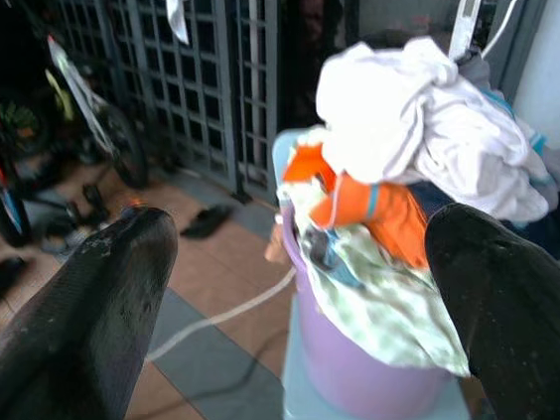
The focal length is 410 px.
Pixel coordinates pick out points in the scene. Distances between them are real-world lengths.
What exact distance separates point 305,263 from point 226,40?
1.078 metres

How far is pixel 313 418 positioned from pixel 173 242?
0.638 metres

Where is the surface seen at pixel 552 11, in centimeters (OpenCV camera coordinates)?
(57.7, -42.1, 84.2)

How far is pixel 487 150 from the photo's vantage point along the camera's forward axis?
0.357 meters

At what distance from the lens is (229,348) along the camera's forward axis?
1065mm

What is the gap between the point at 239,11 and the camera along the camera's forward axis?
1.308 metres

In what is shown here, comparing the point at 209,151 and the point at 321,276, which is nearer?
the point at 321,276

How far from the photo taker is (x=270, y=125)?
140.6cm

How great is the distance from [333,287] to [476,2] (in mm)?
915

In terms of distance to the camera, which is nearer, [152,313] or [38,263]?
[152,313]

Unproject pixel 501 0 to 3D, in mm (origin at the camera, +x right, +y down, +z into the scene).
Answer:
(475, -449, 850)

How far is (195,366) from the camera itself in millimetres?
1023

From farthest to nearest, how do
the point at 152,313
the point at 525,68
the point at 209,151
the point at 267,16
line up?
the point at 209,151
the point at 267,16
the point at 525,68
the point at 152,313

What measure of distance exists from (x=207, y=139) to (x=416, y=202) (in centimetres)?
132.9

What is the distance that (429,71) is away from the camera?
1.255ft

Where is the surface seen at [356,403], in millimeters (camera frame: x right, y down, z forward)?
(119, 298, 618)

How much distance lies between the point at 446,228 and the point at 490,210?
0.314 meters

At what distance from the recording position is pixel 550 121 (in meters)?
0.916

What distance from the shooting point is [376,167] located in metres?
0.395

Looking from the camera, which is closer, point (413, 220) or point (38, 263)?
point (413, 220)

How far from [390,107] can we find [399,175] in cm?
6.5

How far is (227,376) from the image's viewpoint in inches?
39.38

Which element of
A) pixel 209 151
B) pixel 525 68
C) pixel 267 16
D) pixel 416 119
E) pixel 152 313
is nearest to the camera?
pixel 152 313
